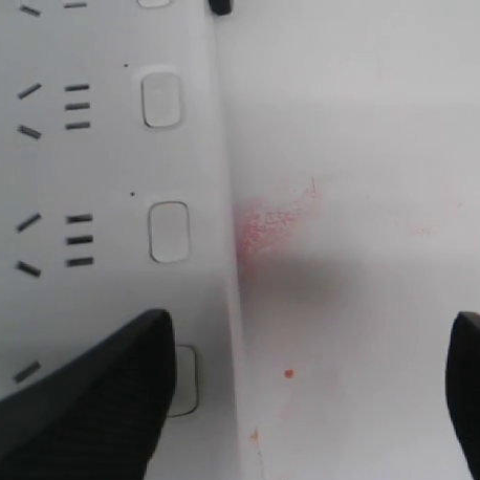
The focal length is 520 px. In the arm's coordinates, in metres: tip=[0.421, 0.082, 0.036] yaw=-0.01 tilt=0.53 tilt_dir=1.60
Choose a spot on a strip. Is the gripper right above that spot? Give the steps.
Strip: pixel (37, 217)
Going straight down, the gripper lands at: (309, 359)
Offset right in the image ≈ -0.079 m
Offset up in the image ≈ 0.041 m
Image right, in the arm's axes = (cos(yaw), sin(yaw)) = (cos(-0.01), sin(-0.01)) = (1.000, -0.010)
Image up, in the arm's axes = (-sin(yaw), cos(yaw)) = (0.010, 1.000)
Move = offset right · image right + offset up · image up = -0.079 · (1.000, -0.010) + 0.041 · (0.010, 1.000) = (-0.079, 0.042) m
New position = tip + move = (0.421, 0.082) + (-0.079, 0.042) = (0.342, 0.124) m
Distance to move = √((-0.079)² + 0.042²) = 0.089 m
Lined up (within 0.02 m)? 0.089 ≥ 0.02, so no
